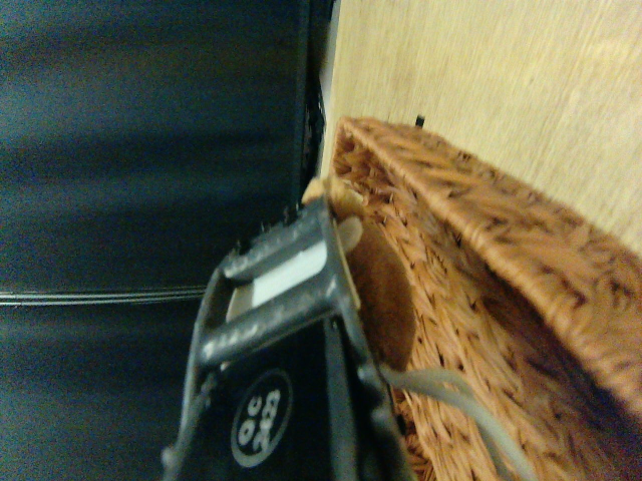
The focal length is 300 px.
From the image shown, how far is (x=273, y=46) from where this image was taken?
448 mm

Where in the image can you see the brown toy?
[382,301]

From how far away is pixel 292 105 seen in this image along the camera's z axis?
0.482m

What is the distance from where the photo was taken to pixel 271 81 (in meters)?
0.467

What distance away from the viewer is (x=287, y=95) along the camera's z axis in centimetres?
47.6
